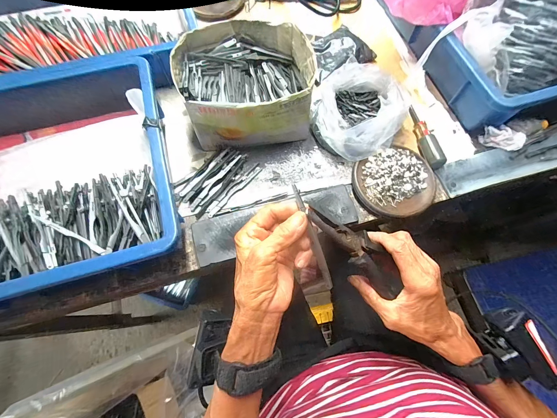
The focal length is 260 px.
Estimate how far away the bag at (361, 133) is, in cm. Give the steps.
Edge pixels: (310, 112), (408, 112)
Real span ≈ 14.7 cm
Span in pixels = 408 − 310 = 98 px
Distance = focal length × real span / span in pixels = 260 × 14.7 / 98 = 39.0 cm
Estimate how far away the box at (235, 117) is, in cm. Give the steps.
Edge pixels: (170, 70), (317, 70)
Real span ≈ 21.6 cm
Span in pixels = 317 − 170 = 147 px
Distance = focal length × real span / span in pixels = 260 × 21.6 / 147 = 38.2 cm
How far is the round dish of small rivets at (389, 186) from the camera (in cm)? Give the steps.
Edge pixels: (351, 181), (436, 181)
Real span ≈ 12.0 cm
Span in pixels = 436 − 351 = 85 px
Distance = focal length × real span / span in pixels = 260 × 12.0 / 85 = 36.7 cm
